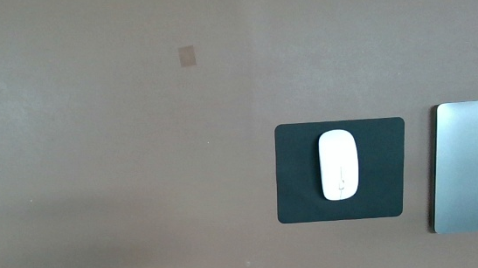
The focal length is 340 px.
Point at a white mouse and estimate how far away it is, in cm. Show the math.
Position in the image: (336, 143)
Edge pixels: (336, 129), (342, 199)
Size in the image = √((342 - 336)² + (199 - 129)²) = 70 px
True size ≈ 11.2 cm
Depth = focal length · true size / size in the image = 340 · 11.2 / 70 = 54.4 cm
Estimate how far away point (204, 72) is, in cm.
52.3
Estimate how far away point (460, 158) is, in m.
0.536
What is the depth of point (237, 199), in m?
0.554
